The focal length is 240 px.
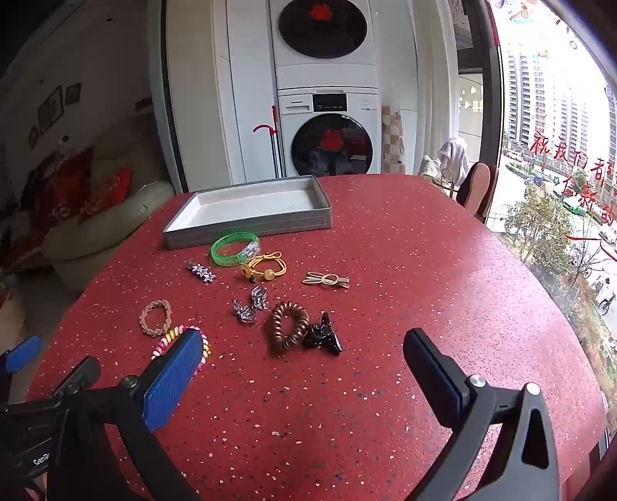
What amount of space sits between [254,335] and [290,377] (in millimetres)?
60

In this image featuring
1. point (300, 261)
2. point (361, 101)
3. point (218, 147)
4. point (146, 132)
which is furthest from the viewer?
point (146, 132)

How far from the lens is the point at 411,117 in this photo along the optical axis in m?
1.27

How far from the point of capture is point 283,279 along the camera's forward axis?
0.29 meters

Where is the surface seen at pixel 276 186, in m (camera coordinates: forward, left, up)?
(0.535, 0.060, 0.179)

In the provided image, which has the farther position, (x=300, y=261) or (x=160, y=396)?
(x=300, y=261)

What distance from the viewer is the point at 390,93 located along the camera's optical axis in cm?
117.4

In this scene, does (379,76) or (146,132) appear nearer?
(379,76)

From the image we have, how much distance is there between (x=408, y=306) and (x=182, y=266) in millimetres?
317

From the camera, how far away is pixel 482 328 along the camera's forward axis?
0.19 m

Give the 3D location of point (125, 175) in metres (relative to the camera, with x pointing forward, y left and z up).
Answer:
(1.173, 1.173, 0.585)

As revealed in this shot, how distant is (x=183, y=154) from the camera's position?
3.432ft

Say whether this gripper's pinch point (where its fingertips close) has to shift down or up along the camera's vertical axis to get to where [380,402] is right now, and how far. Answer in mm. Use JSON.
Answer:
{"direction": "down", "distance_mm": 74}

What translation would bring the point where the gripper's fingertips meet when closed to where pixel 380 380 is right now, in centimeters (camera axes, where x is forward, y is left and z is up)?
(4.3, -6.4, -6.1)

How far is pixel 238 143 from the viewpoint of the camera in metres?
1.28

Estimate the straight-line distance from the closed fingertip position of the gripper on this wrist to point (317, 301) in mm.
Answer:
125

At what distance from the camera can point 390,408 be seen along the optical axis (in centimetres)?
15.1

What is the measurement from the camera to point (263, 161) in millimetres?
1397

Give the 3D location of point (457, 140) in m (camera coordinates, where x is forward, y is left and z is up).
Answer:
(0.744, -0.656, 0.520)

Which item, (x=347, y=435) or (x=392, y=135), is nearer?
(x=347, y=435)

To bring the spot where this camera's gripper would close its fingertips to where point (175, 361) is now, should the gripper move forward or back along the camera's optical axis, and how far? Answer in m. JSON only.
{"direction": "back", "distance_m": 0.050}

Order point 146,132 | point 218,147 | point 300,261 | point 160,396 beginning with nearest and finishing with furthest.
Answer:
point 160,396 < point 300,261 < point 218,147 < point 146,132

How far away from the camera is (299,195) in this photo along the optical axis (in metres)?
0.48

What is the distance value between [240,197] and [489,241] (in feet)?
1.68

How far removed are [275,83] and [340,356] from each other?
142.4 cm

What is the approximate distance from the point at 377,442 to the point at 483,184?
38.41 inches

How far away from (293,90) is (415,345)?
1420 millimetres
